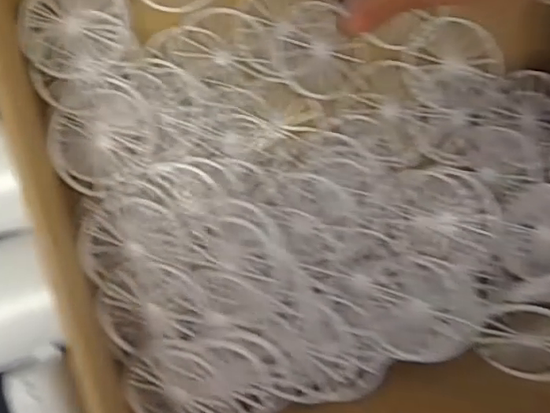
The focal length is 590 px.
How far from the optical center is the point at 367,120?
315mm

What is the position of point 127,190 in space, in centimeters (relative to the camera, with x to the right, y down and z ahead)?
(-7.3, -0.9, 28.2)

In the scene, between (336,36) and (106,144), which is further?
(336,36)

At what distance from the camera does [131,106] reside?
0.274 meters

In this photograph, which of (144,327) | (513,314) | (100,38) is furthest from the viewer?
(513,314)

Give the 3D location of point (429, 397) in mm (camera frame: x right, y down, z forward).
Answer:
(71, 89, 309)

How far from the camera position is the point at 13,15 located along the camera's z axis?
0.264 m

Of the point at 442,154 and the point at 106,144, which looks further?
the point at 442,154

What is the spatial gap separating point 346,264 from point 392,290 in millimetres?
27

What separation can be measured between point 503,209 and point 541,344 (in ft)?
0.222

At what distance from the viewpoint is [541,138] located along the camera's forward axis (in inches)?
13.11

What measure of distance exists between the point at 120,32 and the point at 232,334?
0.155 m

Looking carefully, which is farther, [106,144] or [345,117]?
[345,117]

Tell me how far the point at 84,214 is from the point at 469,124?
20.7 centimetres

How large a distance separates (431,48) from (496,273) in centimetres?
12.3

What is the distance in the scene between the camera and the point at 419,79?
0.316 m

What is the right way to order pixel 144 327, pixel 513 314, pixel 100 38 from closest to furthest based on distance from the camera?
pixel 100 38 < pixel 144 327 < pixel 513 314

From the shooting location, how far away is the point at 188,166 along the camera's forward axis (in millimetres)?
288

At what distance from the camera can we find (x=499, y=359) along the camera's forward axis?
32.0 centimetres

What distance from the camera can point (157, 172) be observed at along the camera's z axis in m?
0.290

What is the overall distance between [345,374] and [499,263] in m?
0.098

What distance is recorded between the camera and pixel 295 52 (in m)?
0.302

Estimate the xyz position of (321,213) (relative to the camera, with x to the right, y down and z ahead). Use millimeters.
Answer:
(21, 2, 303)
